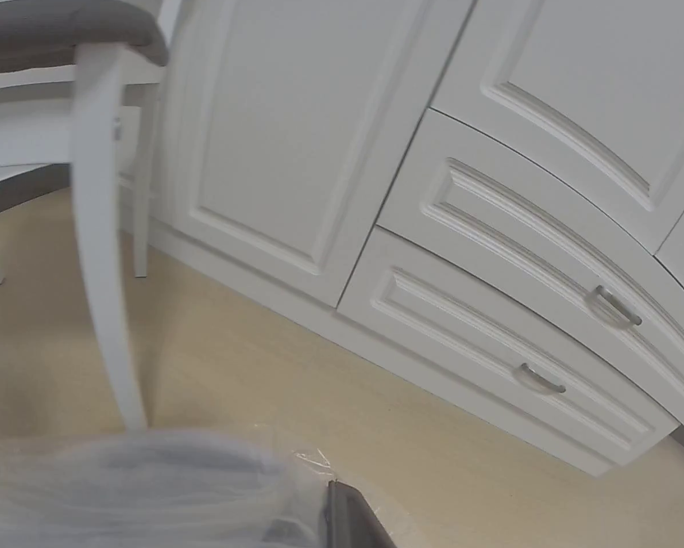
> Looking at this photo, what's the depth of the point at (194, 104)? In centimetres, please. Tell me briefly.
47.0 cm, roughly.
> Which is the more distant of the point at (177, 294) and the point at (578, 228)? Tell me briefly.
Probably the point at (177, 294).
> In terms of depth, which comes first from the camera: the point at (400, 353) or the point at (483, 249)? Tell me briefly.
That would be the point at (483, 249).
